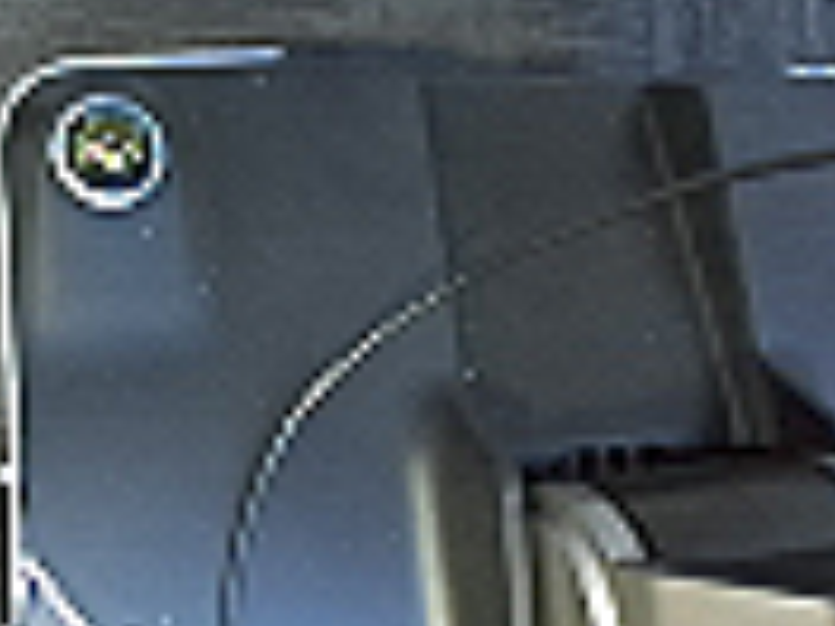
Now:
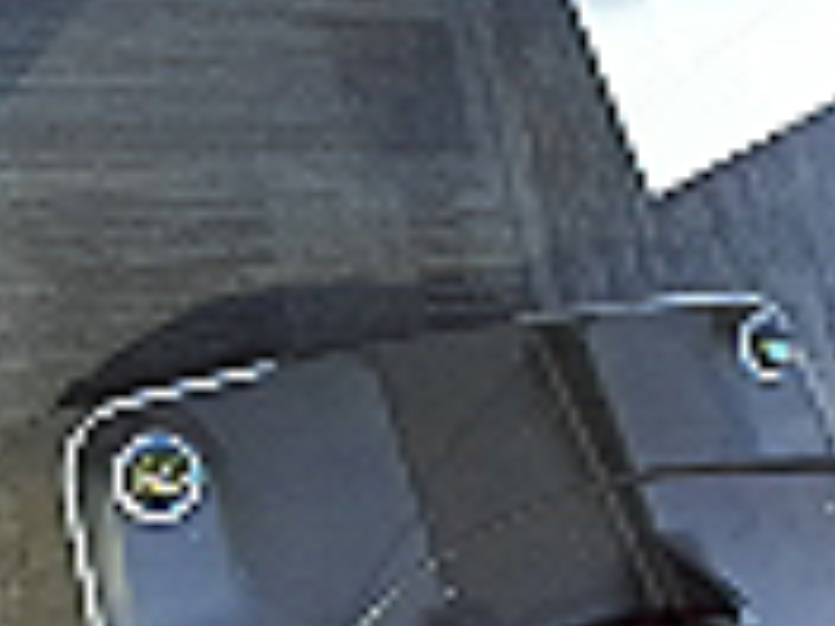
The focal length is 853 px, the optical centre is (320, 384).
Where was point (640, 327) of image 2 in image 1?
[786, 93]
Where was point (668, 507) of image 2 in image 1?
[778, 320]
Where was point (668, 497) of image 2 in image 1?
[780, 309]
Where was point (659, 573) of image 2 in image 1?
[746, 395]
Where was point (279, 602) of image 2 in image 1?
[244, 332]
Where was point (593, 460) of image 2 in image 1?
[686, 245]
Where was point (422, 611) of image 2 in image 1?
[427, 381]
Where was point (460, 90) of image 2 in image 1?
out of view
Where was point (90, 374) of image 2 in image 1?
hidden
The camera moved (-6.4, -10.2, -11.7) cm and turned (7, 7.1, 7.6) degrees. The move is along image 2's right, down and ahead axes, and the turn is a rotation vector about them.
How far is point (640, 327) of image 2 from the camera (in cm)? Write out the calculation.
Match in image 1: (786, 93)
Lens distortion: small
Corrected for the turn = (786, 93) rotated by (-7, -7.1, -7.6) degrees = (612, 171)
Parallax in y = 171 − 327 = -156 px
Pixels from centre = 171 − 384 = -213 px
Depth = (focal length × move down − pixels from centre × move ahead) ÷ parallax = (853 × (-10.2) − (-213) × (-11.7)) ÷ (-156) = (-8700.6 − 2492.1) ÷ (-156) = -11192.7 ÷ (-156) = 71.7 cm
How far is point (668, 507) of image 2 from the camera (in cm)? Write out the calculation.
Match in image 1: (778, 320)
Lens distortion: small
Corrected for the turn = (778, 320) rotated by (-7, -7.1, -7.6) degrees = (643, 375)
Parallax in y = 375 − 507 = -132 px
Pixels from centre = 375 − 384 = -9 px
Depth = (focal length × move down − pixels from centre × move ahead) ÷ parallax = (853 × (-10.2) − (-9) × (-11.7)) ÷ (-132) = (-8700.6 − 105.3) ÷ (-132) = -8805.9 ÷ (-132) = 66.7 cm
